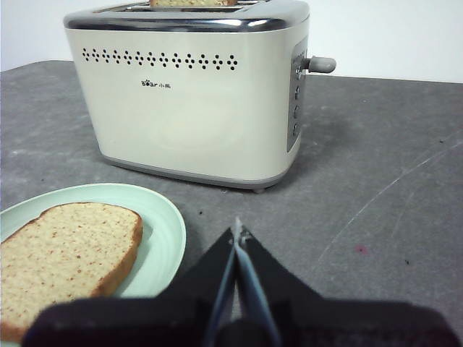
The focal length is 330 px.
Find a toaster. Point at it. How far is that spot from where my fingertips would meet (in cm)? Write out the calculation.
Where the fingertips would meet: at (237, 235), depth ~ 13.4 cm
Toaster: at (192, 101), depth ~ 31.4 cm
Ahead = object depth - fingertip depth = 31.4 - 13.4 = 18.0 cm
Right of the fingertips ~ -4.4 cm
Down from the fingertips ~ -9.4 cm
Total distance = sqrt(ahead**2 + right**2 + down**2) = sqrt(18.0**2 + (-4.4)**2 + (-9.4)**2) = 20.8 cm
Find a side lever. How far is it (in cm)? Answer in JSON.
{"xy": [320, 64], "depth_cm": 35.1}
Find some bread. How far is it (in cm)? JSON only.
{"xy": [61, 253], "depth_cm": 26.7}
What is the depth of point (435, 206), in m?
0.334
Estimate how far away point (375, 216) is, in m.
0.325
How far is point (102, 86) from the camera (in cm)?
34.6
